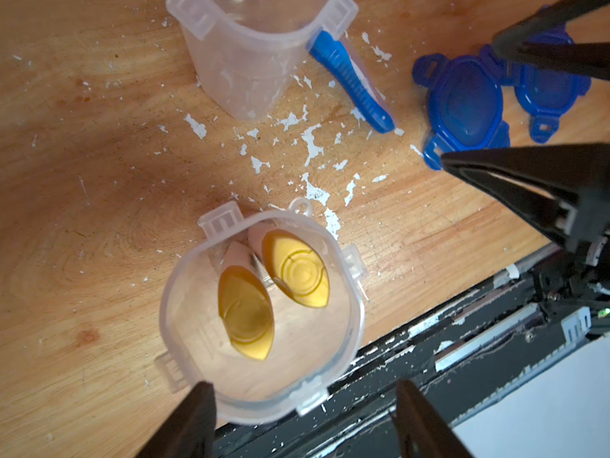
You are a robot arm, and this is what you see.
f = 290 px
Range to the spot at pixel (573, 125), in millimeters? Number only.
330
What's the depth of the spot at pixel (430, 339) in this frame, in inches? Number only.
12.0
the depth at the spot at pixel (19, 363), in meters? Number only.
0.214
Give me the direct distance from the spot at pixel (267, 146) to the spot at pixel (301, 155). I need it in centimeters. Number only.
3.0
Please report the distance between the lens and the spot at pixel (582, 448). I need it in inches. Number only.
14.7
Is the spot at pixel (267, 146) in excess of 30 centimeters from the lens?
no
